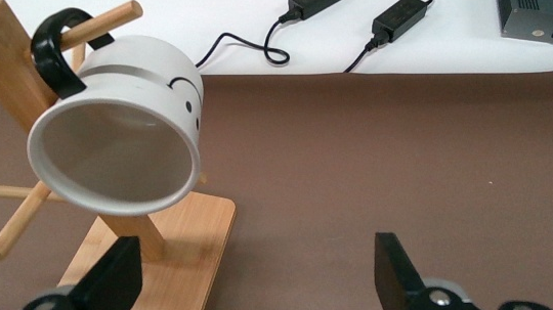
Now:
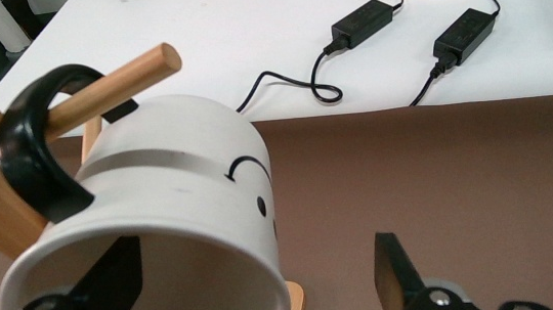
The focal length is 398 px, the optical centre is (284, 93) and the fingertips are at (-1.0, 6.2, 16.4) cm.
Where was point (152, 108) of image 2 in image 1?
[123, 42]
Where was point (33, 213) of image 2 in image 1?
[48, 93]
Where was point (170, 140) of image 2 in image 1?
[134, 61]
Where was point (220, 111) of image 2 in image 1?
[170, 48]
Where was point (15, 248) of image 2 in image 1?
[29, 123]
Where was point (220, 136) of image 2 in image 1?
[167, 63]
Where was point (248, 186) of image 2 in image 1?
[181, 94]
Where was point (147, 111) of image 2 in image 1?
[120, 43]
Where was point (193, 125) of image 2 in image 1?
[149, 54]
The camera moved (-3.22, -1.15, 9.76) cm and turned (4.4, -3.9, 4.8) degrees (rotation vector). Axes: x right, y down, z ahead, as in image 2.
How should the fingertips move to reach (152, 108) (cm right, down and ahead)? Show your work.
Same point in image 1: (123, 42)
Lens distortion: small
Without the rotation = (123, 42) rotated by (-4.4, 3.9, -4.8) degrees = (152, 86)
Disparity in y = 86 − 108 = -22 px
Pixels from centre = 86 − 93 = -7 px
Depth = (focal length × move down − pixels from centre × move ahead) ÷ disparity = (398 × (-1.15) − (-7) × 9.76) ÷ (-22) = (-457.7 − (-68.32)) ÷ (-22) = -389.38 ÷ (-22) = 17.7 cm
Right of the camera = (x − centre x) × depth ÷ focal length = (152 − 284) × 17.7 ÷ 398 = -5.9 cm
Down from the camera = (y − centre y) × depth ÷ focal length = (108 − 93) × 17.7 ÷ 398 = 0.7 cm
From the fingertips = (right, down, depth) − fingertips = (-5.9, 0.7, 17.7) − (-1.0, 6.2, 16.4) = (-4.9, -5.5, 1.3) cm
Between the fingers? no
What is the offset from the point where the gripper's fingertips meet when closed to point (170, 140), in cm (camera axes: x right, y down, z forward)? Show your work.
Same point in image 1: (134, 61)
Lens distortion: small
Without the rotation = (134, 61) rotated by (-4.4, 3.9, -4.8) degrees = (164, 103)
Disparity in y = 103 − 140 = -37 px
Pixels from centre = 103 − 93 = 10 px
Depth = (focal length × move down − pixels from centre × move ahead) ÷ disparity = (398 × (-1.15) − 10 × 9.76) ÷ (-37) = (-457.7 − 97.6) ÷ (-37) = -555.3 ÷ (-37) = 15.0 cm
Right of the camera = (x − centre x) × depth ÷ focal length = (170 − 284) × 15.0 ÷ 398 = -4.3 cm
Down from the camera = (y − centre y) × depth ÷ focal length = (140 − 93) × 15.0 ÷ 398 = 1.8 cm
From the fingertips = (right, down, depth) − fingertips = (-4.3, 1.8, 15.0) − (-1.0, 6.2, 16.4) = (-3.3, -4.4, -1.4) cm
Between the fingers? no
